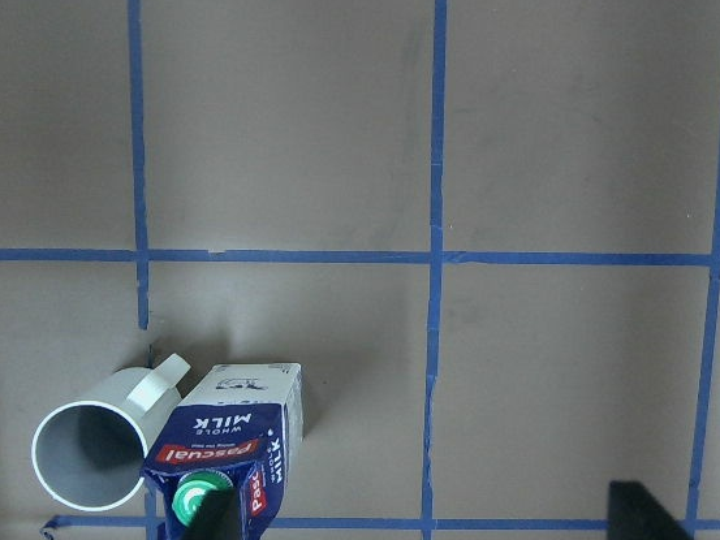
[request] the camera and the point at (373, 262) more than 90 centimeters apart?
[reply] No
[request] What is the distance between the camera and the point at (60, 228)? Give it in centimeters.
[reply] 50.4 centimeters
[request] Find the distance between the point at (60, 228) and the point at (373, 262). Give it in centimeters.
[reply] 25.8 centimeters
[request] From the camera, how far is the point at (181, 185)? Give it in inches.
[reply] 19.6 inches
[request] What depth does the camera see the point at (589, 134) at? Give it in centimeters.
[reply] 48.9 centimeters
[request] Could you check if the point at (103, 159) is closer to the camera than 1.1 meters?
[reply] Yes
